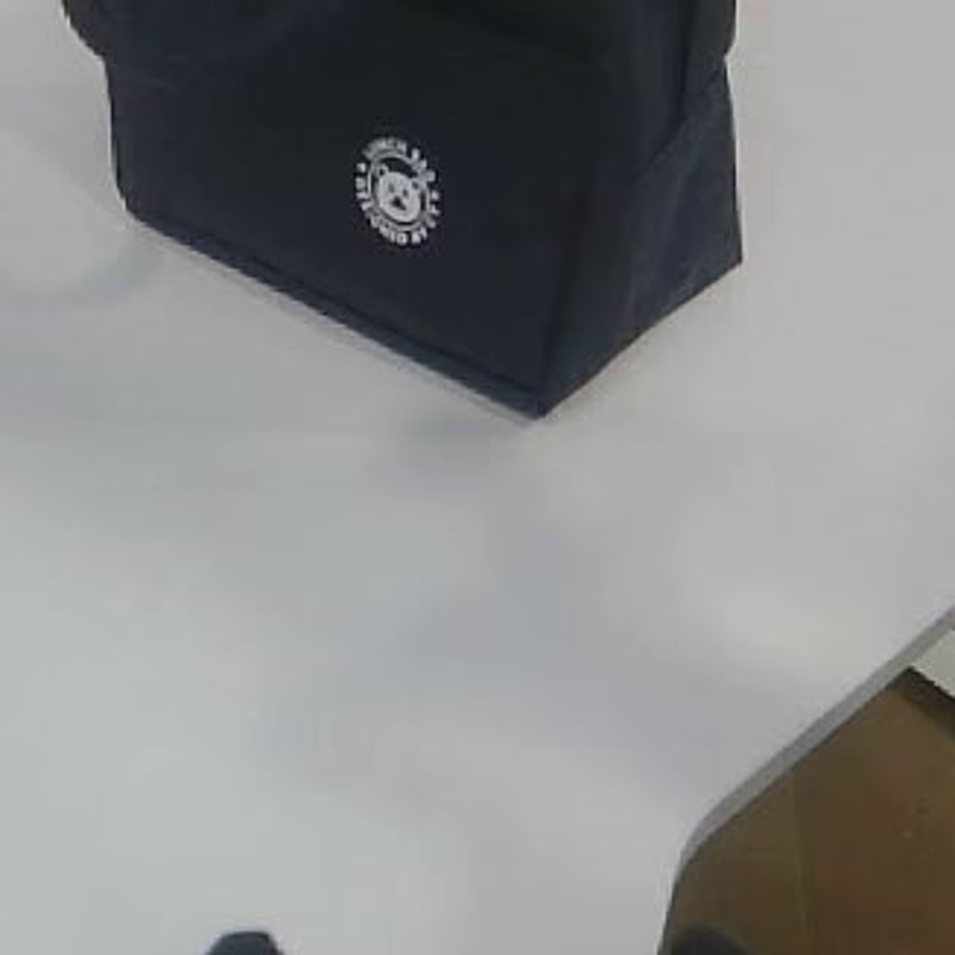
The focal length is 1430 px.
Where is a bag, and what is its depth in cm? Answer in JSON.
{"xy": [492, 182], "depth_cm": 44.7}
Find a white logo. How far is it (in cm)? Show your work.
Location: (395, 182)
Edges: (398, 138), (398, 243)
Apparent size = 243 − 138 = 105 px
Physical size ≈ 3.5 cm
Distance from the camera = focal length × physical size ÷ apparent size = 1430 × 3.5 ÷ 105 = 47.7 cm
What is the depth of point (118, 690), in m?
0.434
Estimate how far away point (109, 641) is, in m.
0.446
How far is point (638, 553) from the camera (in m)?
0.464
